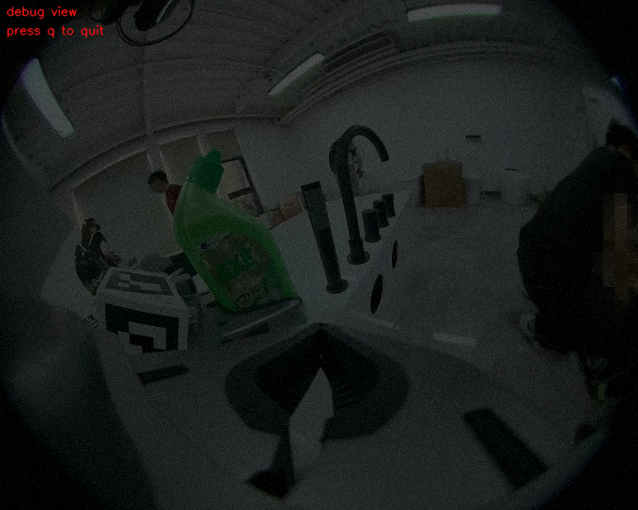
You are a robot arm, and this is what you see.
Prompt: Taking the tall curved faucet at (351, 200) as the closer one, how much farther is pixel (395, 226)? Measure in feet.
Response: 0.6

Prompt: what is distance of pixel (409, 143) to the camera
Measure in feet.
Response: 6.8

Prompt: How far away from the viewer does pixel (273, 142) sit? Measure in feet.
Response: 9.7

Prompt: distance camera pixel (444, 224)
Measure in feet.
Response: 4.4

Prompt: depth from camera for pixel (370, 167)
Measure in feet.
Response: 9.0

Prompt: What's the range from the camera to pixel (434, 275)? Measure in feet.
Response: 2.8

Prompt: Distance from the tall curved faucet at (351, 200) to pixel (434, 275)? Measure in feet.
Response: 3.1

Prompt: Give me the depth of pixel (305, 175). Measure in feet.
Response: 12.2

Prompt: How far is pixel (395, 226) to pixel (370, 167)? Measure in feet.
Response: 9.5

